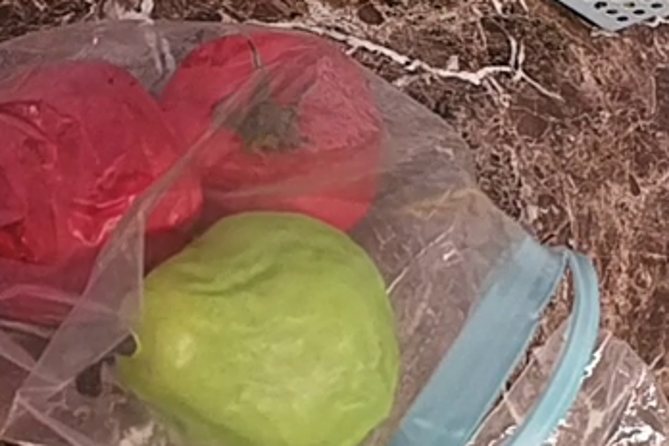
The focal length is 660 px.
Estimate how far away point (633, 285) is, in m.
0.420
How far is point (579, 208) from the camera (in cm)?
39.7
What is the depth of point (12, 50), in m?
0.217
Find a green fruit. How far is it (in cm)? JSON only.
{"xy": [268, 335], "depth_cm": 15.7}
